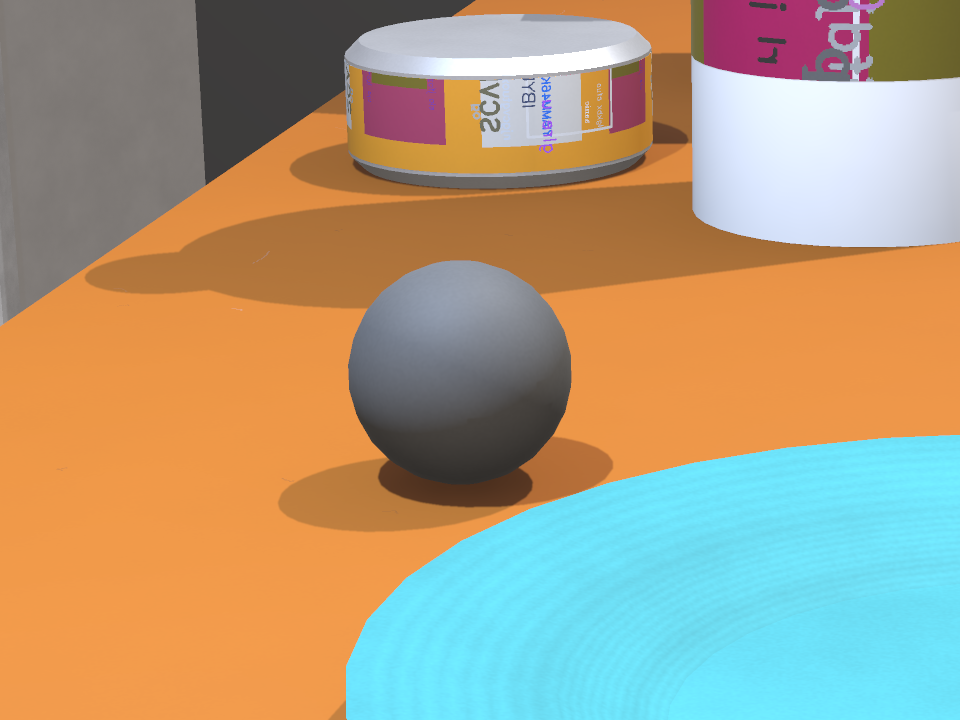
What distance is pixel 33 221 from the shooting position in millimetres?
3228

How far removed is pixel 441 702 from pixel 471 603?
3.6 cm

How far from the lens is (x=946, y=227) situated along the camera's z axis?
656mm

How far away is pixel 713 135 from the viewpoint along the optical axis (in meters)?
0.674

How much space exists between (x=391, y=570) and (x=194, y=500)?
53 millimetres

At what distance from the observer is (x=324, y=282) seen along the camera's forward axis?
2.092 ft

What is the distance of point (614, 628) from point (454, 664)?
3.1 centimetres

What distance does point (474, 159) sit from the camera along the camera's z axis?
0.726 metres

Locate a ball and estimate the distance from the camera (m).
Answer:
(460, 372), 0.469 m

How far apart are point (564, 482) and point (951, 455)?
73mm

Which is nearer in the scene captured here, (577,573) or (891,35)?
(577,573)

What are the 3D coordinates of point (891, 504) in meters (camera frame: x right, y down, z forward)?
(0.066, 0.023, 0.441)

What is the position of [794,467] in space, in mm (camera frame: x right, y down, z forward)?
(52, 18, 452)

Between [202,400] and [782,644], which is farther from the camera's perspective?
[202,400]

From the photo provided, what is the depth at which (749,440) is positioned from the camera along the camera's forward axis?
20.14 inches

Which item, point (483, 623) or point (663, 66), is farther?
point (663, 66)

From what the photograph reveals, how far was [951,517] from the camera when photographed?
0.437m

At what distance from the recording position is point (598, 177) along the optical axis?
741 mm
